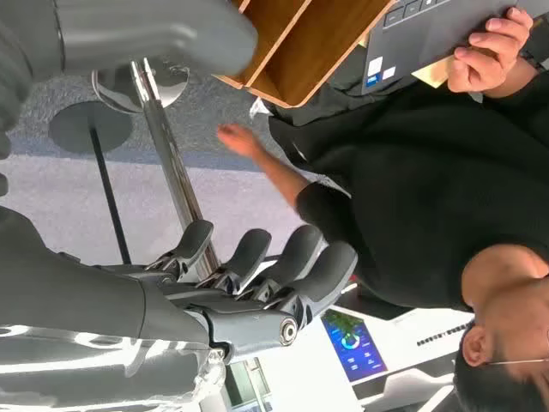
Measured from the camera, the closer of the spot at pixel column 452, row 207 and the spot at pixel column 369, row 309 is the spot at pixel column 452, row 207.
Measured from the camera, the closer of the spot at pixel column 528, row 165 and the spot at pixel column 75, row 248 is the spot at pixel column 528, row 165.
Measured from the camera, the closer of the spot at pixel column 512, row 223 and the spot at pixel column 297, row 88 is the spot at pixel column 297, row 88.
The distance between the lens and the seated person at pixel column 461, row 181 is 0.584 m.
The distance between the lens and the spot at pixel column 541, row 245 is 0.548 m.
